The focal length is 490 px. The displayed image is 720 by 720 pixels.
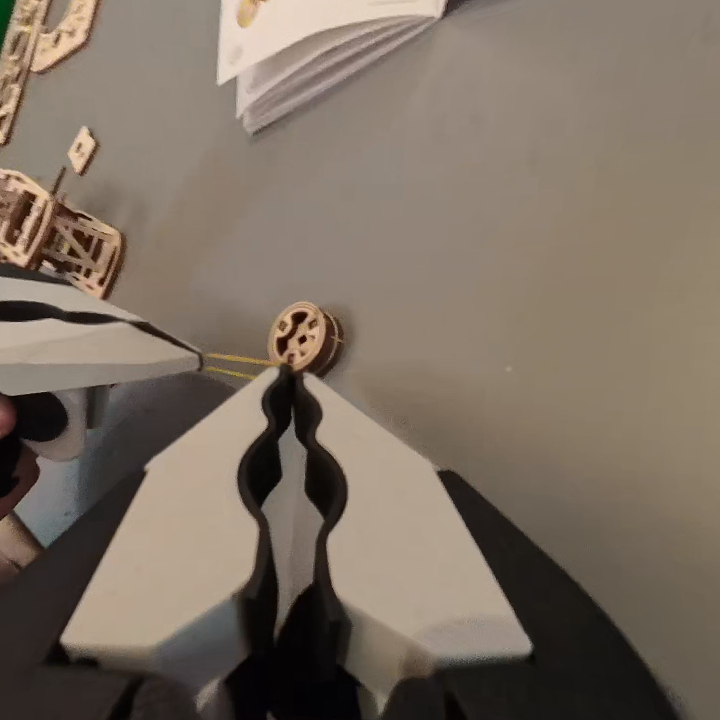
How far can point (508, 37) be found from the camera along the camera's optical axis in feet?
0.576

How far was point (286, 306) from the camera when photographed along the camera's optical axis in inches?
7.71

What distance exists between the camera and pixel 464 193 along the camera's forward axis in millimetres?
168

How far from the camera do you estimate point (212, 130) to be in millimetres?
257

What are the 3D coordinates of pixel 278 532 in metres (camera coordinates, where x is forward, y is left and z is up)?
(0.167, 0.029, -0.062)

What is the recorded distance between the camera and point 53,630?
0.188 ft

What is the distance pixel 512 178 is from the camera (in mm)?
161

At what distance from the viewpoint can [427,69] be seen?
19.1 cm

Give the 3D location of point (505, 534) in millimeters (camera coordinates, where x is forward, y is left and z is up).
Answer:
(82, -24, -30)

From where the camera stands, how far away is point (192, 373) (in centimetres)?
21.6

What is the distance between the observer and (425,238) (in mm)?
171

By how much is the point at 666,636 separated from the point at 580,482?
3.6 cm

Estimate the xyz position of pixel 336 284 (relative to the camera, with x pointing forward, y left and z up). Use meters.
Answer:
(0.185, 0.010, 0.026)

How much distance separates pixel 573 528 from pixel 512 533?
5.0cm

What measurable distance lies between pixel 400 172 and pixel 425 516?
134 mm

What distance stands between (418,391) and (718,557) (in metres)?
0.080

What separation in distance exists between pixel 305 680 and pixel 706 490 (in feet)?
0.393
